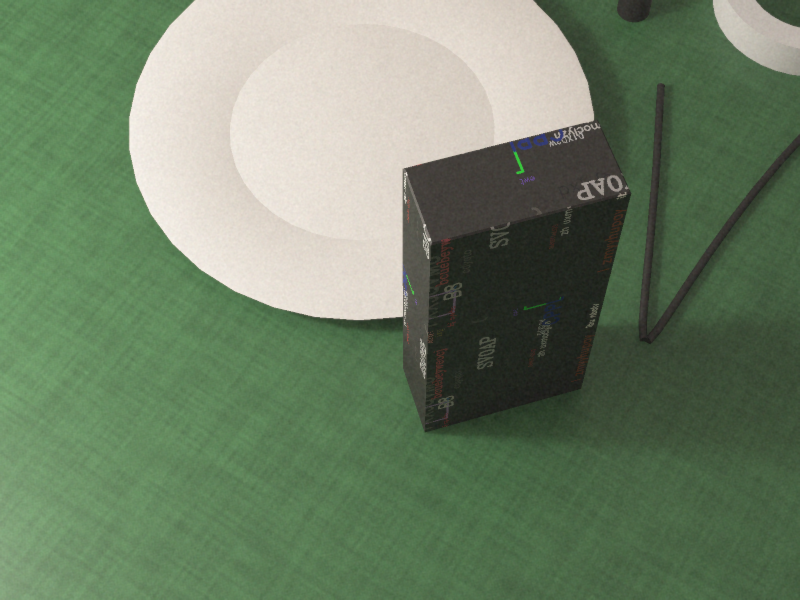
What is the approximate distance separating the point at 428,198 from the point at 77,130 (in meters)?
0.33

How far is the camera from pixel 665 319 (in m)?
0.76

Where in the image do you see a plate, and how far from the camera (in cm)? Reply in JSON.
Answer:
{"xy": [331, 131], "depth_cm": 82.0}

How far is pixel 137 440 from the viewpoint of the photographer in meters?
0.73

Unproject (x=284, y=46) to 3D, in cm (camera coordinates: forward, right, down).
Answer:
(85.0, -7.0, -15.3)

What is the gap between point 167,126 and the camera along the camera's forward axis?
812mm

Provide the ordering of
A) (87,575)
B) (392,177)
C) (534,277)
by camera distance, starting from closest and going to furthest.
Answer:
(534,277), (87,575), (392,177)

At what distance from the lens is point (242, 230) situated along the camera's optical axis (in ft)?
2.56

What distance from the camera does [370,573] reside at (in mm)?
695

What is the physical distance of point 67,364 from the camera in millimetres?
751

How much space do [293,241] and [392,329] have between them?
7.6cm

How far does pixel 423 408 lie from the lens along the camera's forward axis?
28.01 inches

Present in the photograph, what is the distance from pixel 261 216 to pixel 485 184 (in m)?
0.24

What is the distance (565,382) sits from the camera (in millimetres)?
729

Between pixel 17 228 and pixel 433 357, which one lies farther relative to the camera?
pixel 17 228

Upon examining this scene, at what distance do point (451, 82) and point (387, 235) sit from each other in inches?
4.46

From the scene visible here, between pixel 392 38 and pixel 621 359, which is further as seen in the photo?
pixel 392 38

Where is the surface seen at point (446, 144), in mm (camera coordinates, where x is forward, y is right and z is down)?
(815, 27, -90)
